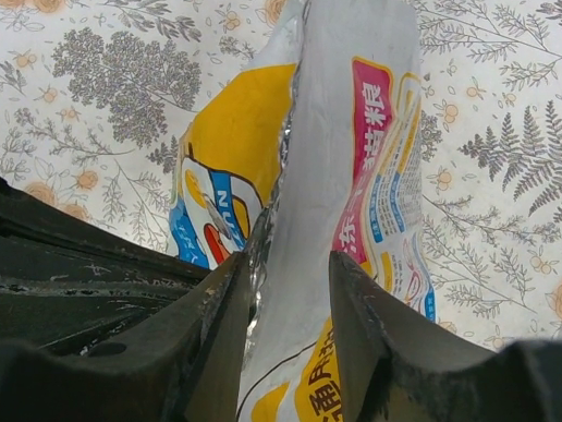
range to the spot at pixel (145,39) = 453 mm
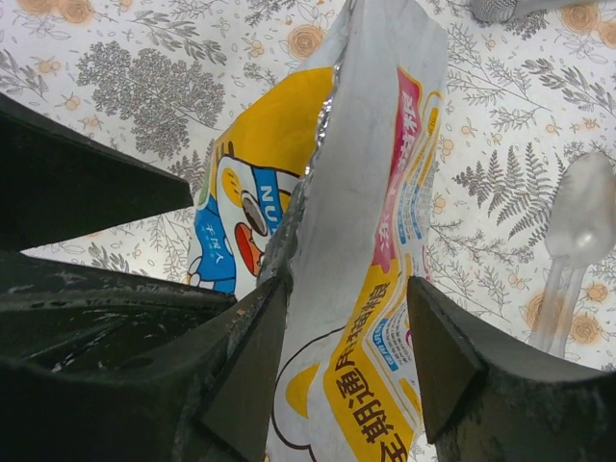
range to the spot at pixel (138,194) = 183 mm
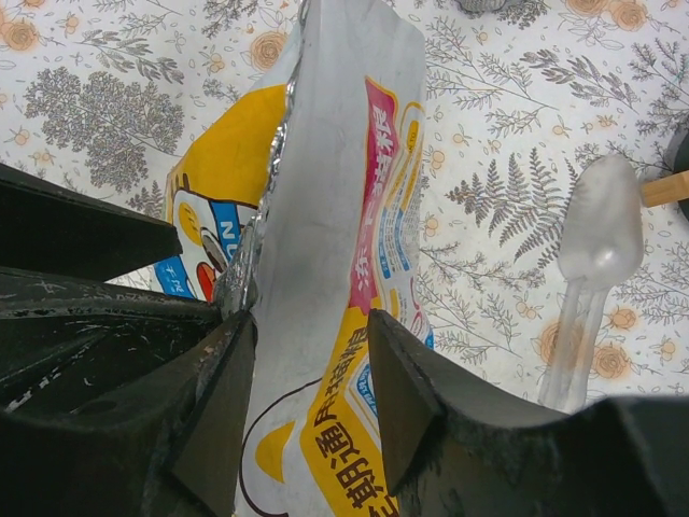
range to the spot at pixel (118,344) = 116 mm
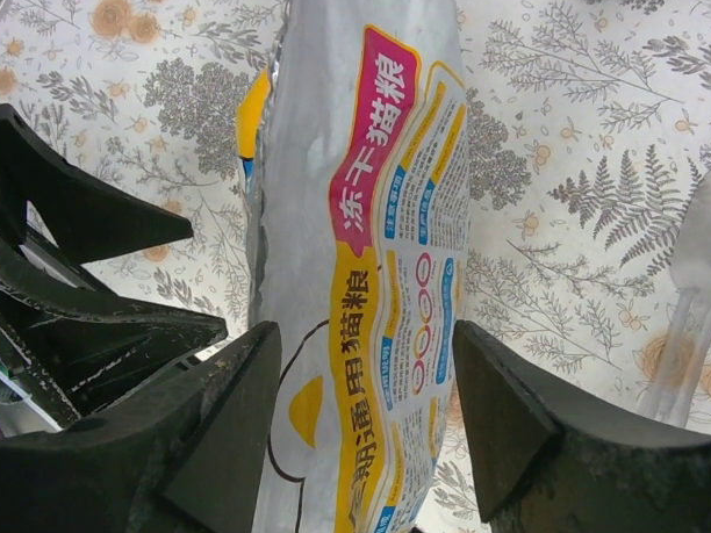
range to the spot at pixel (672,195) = 395 mm
